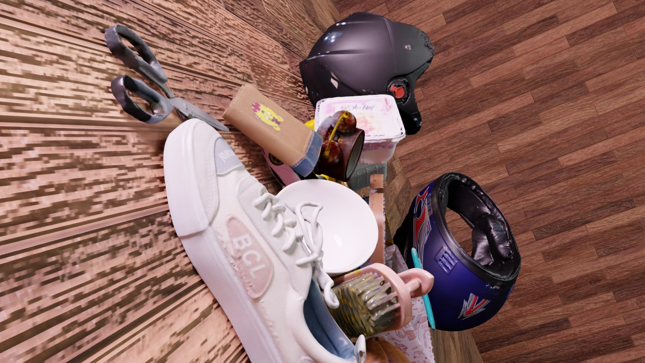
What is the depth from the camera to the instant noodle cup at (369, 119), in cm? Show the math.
Opposite edges: (314, 129), (404, 129)
Real size parallel to the image plane ≈ 14.7 cm
Apparent size = 404 - 314 = 90 px
Focal length ≈ 460 px
Depth = focal length · real size / apparent size = 460 · 14.7 / 90 = 75.1 cm
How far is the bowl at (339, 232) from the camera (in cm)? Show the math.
Opposite edges: (299, 180), (355, 269)
Real size parallel to the image plane ≈ 11.5 cm
Apparent size = √((355 - 299)² + (269 - 180)²) = 105 px
Depth = focal length · real size / apparent size = 460 · 11.5 / 105 = 50.4 cm
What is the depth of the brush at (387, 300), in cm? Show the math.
Opposite edges: (328, 309), (433, 285)
Real size parallel to the image plane ≈ 10.0 cm
Apparent size = √((433 - 328)² + (309 - 285)²) = 108 px
Depth = focal length · real size / apparent size = 460 · 10.0 / 108 = 42.6 cm
